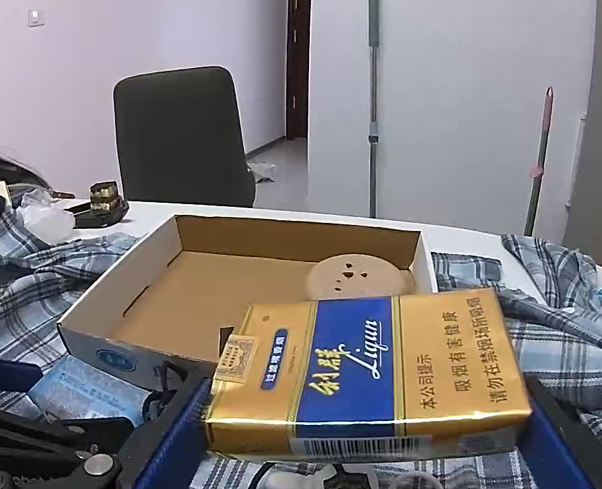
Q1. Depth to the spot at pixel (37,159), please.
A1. 165.5 cm, roughly.

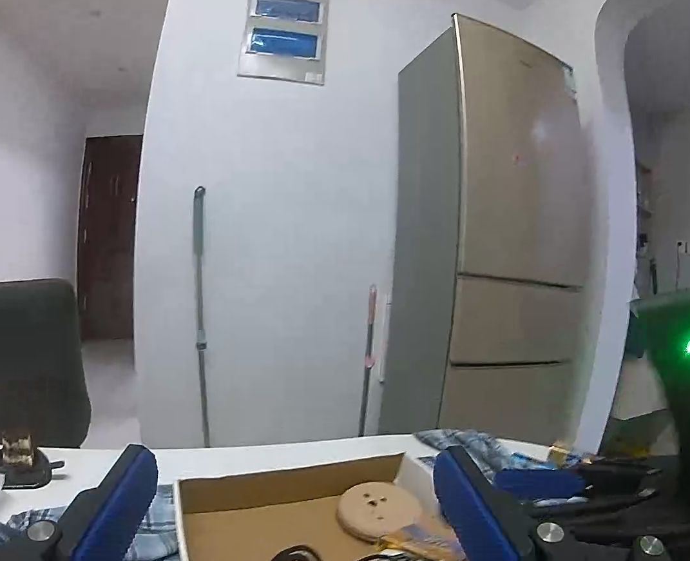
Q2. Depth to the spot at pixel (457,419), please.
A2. 108.5 cm, roughly.

